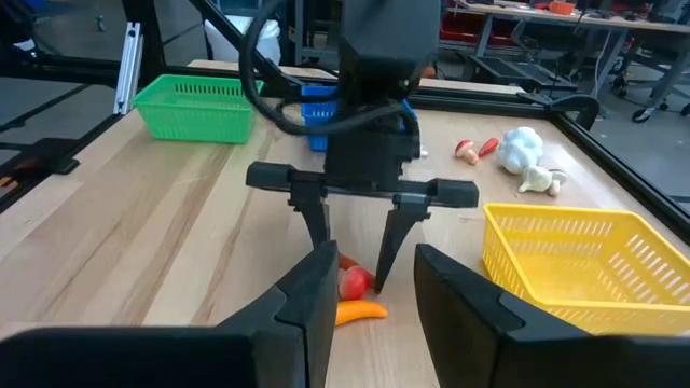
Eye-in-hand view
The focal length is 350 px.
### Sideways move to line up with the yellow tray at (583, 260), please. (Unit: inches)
8.8 inches right

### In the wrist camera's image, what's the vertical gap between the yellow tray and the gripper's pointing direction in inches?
4.9 inches down

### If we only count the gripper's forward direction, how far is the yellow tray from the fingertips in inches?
Approx. 8.0 inches

